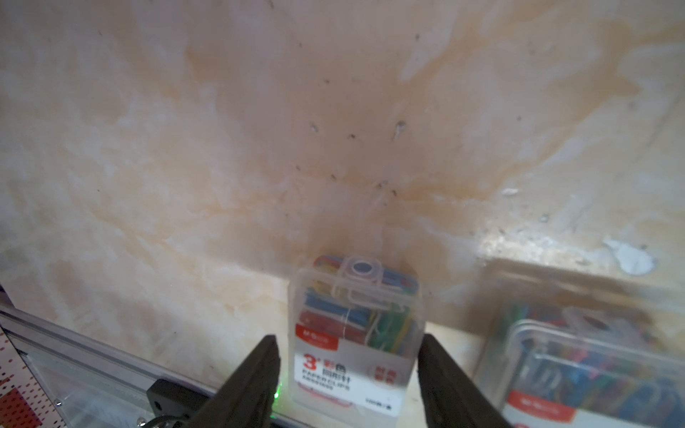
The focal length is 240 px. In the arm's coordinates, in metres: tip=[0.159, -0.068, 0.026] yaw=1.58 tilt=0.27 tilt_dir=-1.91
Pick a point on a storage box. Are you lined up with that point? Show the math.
Storage box: pixel (358, 320)
Where the gripper would land: (346, 347)
Gap right in the picture ≈ 0.004 m
Gap up in the picture ≈ 0.018 m
Picture right, in the arm's axes = (cos(yaw), sin(yaw)) = (cos(1.58), sin(1.58)) = (-0.009, 1.000)
Picture up, in the arm's axes = (-sin(yaw), cos(yaw)) = (-1.000, -0.009)
Move = gap right × picture right + gap up × picture up = 0.004 × (-0.009, 1.000) + 0.018 × (-1.000, -0.009) = (-0.018, 0.004) m
New position = tip + move = (0.159, -0.068) + (-0.018, 0.004) = (0.141, -0.064) m
Length of the move = √((-0.018)² + 0.004²) = 0.018 m
Lined up (within 0.02 m)? 0.018 < 0.02, so yes
